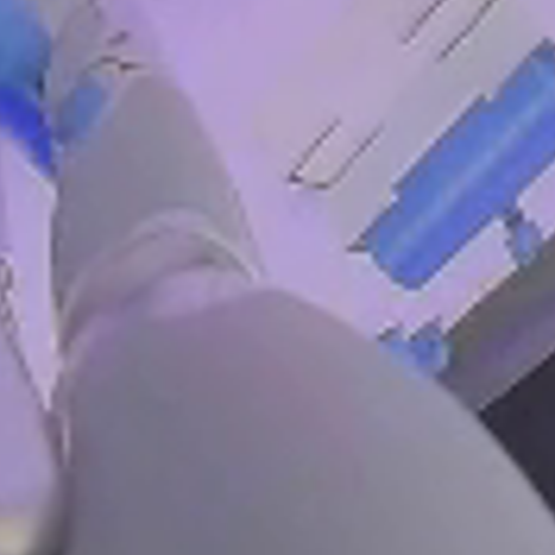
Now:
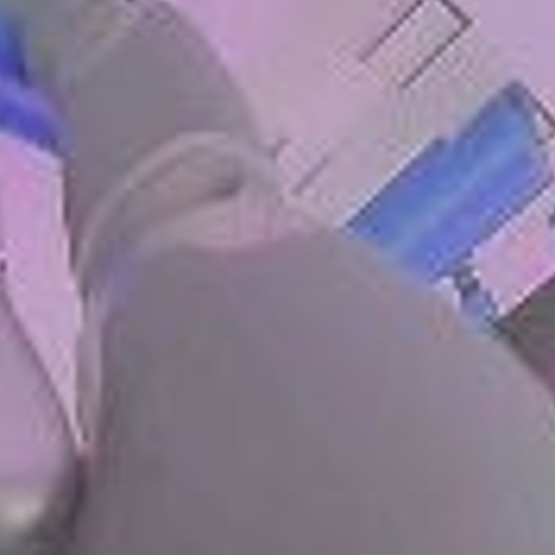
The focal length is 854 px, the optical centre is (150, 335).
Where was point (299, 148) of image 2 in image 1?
[349, 127]
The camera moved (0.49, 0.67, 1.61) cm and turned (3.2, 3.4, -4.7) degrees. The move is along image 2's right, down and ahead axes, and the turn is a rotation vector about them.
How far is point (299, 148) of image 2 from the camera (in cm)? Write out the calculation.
In image 1: (349, 127)
Lens distortion: too large to triangulate
Depth by eye ≈ 16.7 cm
